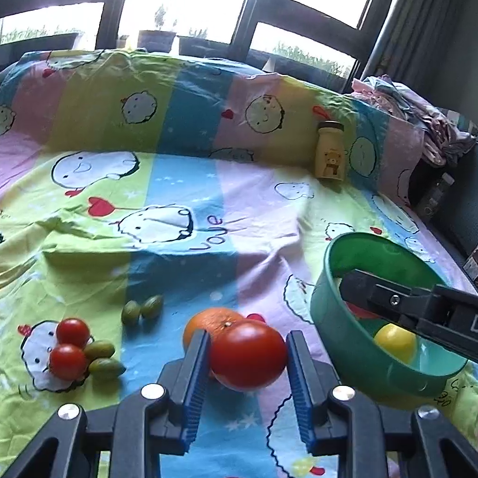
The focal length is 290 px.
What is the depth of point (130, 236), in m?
0.306
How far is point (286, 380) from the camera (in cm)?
24.0
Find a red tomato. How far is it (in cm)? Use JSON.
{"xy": [249, 356], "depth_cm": 11.2}
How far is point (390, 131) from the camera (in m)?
0.661
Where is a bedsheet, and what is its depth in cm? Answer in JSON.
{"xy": [177, 223], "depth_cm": 36.2}
